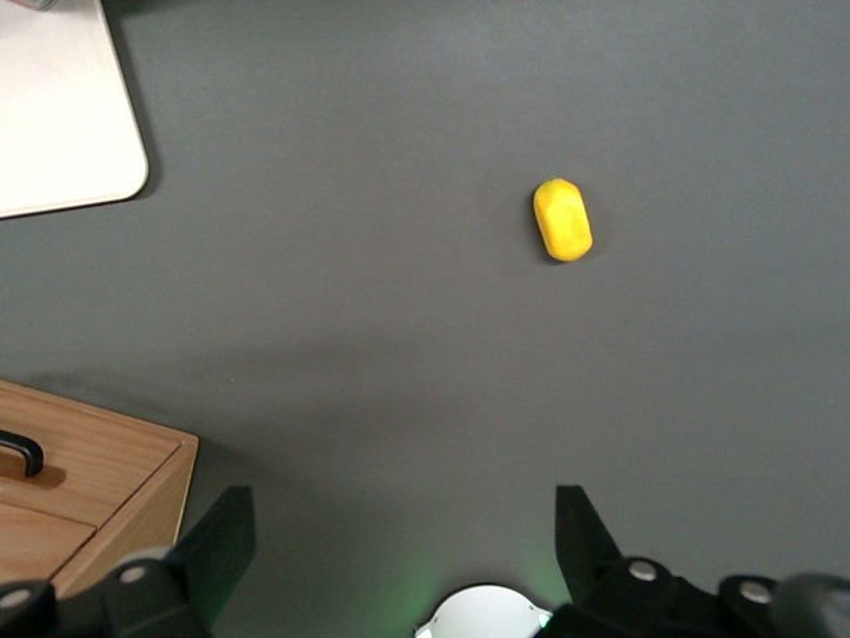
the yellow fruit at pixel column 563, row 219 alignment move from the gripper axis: Right: 13.3 centimetres and up: 10.4 centimetres
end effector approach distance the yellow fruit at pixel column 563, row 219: 34.6 centimetres
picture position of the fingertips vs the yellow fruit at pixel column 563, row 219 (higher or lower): Lower
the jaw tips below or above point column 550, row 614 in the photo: Above
